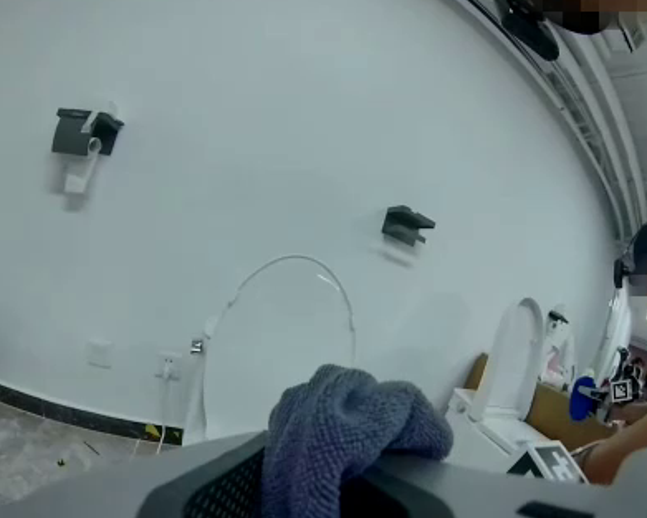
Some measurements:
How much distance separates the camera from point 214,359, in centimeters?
That's 45.4 centimeters.
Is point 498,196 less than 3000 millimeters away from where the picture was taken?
yes
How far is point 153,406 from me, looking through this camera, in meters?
Depth: 0.663 meters.
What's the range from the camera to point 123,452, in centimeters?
Looks like 54.0 centimeters.
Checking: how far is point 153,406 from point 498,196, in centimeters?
approx 186.6 centimeters
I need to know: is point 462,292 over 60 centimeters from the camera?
yes
